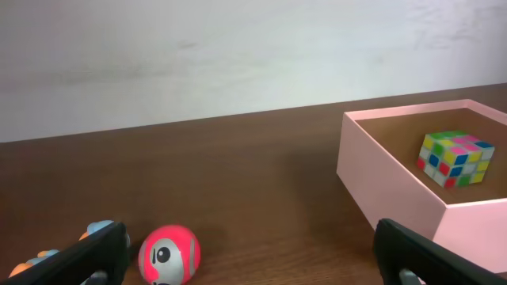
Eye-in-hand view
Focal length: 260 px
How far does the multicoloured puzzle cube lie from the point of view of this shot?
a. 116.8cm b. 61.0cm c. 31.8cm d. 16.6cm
c. 31.8cm

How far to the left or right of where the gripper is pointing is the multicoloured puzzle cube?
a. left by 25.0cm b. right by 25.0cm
b. right by 25.0cm

